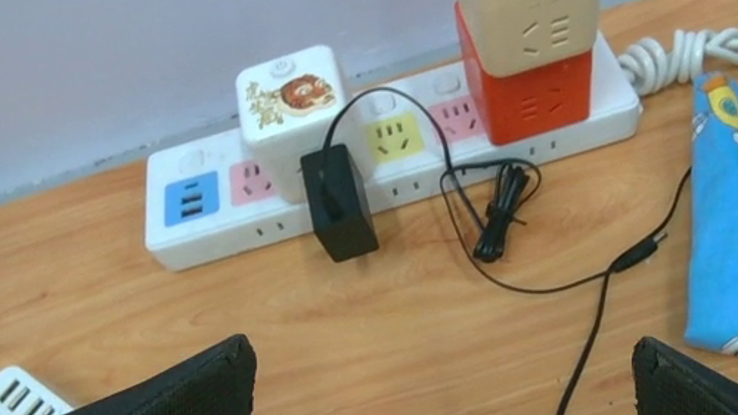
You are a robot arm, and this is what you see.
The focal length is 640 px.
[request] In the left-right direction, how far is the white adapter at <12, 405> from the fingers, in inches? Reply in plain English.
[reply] The side offset from the fingertips to the white adapter at <12, 405> works out to 8.9 in to the left.
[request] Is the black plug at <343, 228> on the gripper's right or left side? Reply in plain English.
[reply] Relative to the end effector, the black plug at <343, 228> falls on the left.
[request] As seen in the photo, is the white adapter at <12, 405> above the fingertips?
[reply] No.
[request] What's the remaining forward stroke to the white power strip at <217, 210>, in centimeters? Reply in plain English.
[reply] Along where the gripper points, the separation between its tips and the white power strip at <217, 210> is 18.3 cm.
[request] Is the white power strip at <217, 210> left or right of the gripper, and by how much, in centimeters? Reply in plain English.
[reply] The sideways correction needed to align the end effector with the white power strip at <217, 210> is 13.6 cm to the left.
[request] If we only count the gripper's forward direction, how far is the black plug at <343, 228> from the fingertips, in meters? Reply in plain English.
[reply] Counting only the direction the gripper points, the black plug at <343, 228> is ahead of the jaw tips by 0.134 m.
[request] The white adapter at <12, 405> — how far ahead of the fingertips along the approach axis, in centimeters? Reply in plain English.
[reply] Measured along the approach axis, the fingertips are short of the white adapter at <12, 405> by 7.0 cm.
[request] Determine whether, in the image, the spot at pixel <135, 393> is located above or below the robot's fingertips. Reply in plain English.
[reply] In the image, the spot at pixel <135, 393> is below the robot's fingertips.
